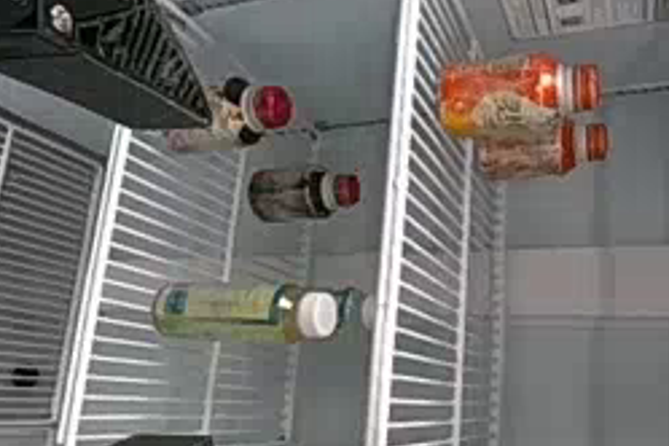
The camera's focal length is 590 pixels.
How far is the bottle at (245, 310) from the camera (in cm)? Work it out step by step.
Physical size ≈ 4.5 cm
Opposite edges: (245, 339), (246, 291)
Size in the image = √((246 − 245)² + (339 − 291)²) = 48 px
Distance from the camera = focal length × physical size / size in the image = 590 × 4.5 / 48 = 55.3 cm
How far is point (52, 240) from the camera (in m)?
0.971
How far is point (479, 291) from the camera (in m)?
0.707
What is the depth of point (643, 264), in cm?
67.8
